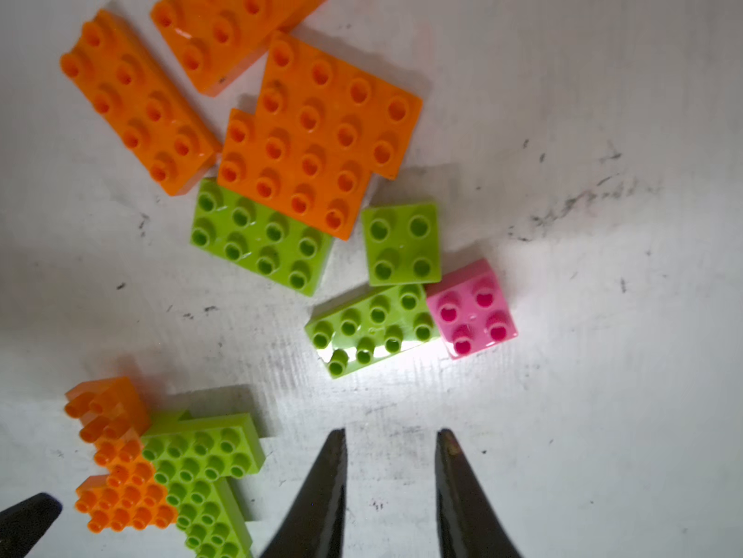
Suppose the small green square brick near 400,229 is centered in the frame; which way should the camera turn to center the orange brick near 109,64 instead, left or right?
left
Moving the pink square brick near 465,301 only sideways to close the gap with the orange brick near 109,64, does it go right or left?
left
